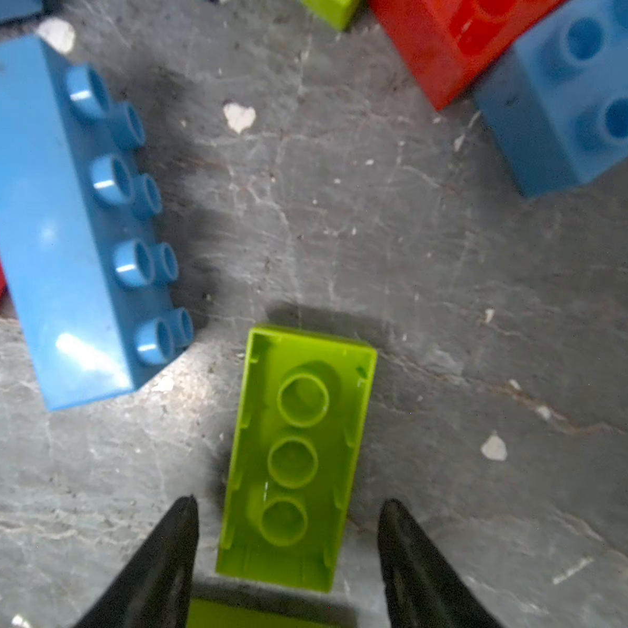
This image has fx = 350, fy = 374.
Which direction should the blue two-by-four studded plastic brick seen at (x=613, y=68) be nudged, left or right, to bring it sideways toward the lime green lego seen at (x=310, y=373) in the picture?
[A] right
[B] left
B
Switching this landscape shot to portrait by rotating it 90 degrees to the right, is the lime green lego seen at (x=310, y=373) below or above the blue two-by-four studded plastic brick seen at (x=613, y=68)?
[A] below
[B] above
B
